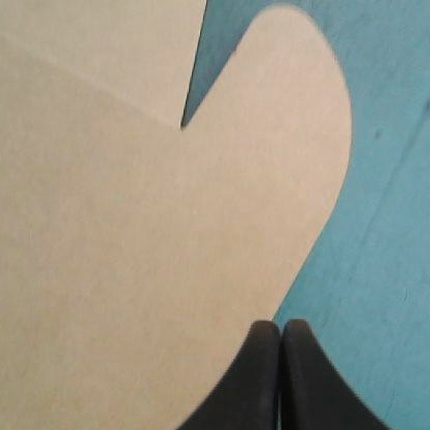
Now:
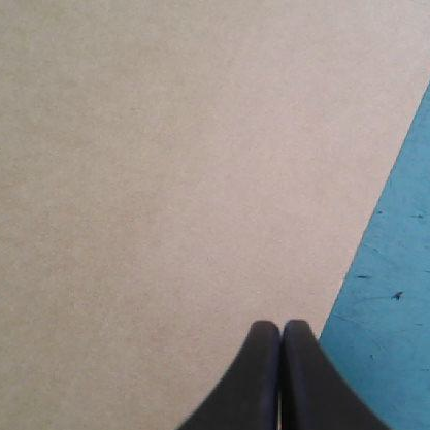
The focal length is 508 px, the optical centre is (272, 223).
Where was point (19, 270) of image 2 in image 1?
out of view
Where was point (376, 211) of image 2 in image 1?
hidden
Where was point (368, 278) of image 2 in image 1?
hidden
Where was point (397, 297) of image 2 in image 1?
hidden
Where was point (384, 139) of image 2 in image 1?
[278, 277]
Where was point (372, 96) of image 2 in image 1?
[273, 237]
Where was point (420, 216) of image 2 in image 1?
hidden
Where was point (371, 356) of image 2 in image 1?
out of view
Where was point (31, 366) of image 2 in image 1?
out of view
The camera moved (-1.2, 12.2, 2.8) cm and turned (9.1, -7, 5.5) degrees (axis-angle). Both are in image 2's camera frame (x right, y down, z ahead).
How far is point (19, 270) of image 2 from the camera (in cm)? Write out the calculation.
Match in image 1: out of view, so can't triangulate
Depth ≈ 25.9 cm
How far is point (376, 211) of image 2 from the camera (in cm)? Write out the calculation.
Match in image 1: hidden, so can't triangulate
Depth ≈ 26.0 cm
